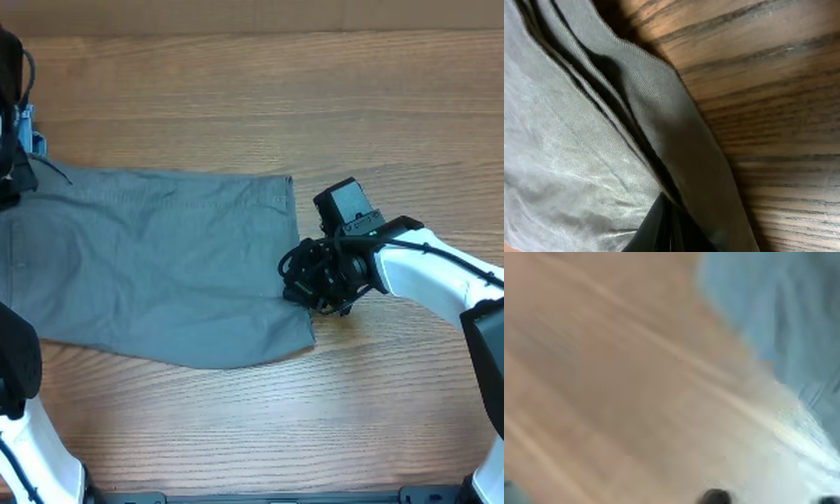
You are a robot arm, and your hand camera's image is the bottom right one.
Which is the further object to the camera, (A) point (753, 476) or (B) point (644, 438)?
(B) point (644, 438)

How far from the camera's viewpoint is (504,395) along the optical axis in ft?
1.637

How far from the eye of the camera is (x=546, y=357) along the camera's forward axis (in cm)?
44.3

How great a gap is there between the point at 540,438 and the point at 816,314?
30.7cm

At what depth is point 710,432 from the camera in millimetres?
362

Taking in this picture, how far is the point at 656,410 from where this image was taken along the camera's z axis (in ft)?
1.267

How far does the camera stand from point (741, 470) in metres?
0.356

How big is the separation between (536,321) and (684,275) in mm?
162

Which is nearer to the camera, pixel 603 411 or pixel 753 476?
pixel 753 476

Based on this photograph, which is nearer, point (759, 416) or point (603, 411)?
point (759, 416)

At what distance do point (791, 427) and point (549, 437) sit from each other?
0.816 feet

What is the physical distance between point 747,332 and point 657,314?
7.2 centimetres

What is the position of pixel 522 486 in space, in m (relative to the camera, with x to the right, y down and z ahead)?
(-0.144, 0.107, 0.537)

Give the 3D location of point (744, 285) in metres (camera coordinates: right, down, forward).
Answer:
(0.046, -0.058, 0.301)

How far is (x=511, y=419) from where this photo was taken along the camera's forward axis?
20.00 inches

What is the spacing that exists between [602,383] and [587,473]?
0.099m

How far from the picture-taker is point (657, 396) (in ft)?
1.247

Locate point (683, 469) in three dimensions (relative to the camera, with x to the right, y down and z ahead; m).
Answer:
(0.011, 0.070, 0.392)

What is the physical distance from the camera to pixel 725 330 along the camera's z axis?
32.2 centimetres

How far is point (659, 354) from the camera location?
364 mm

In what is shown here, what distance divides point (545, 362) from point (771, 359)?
217 mm
